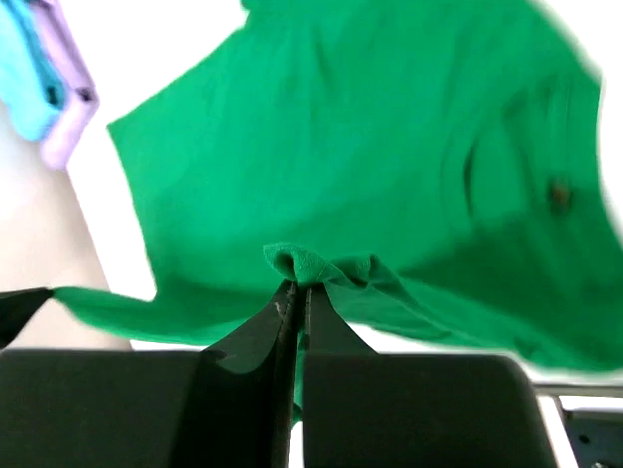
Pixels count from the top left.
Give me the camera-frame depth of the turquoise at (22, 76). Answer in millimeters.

657

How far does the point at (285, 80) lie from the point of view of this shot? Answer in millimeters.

356

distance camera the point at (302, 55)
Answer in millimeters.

336

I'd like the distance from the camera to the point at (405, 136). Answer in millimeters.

295

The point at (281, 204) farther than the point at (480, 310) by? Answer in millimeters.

123

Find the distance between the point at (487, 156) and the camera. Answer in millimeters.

258

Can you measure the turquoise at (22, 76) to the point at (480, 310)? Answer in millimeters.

784

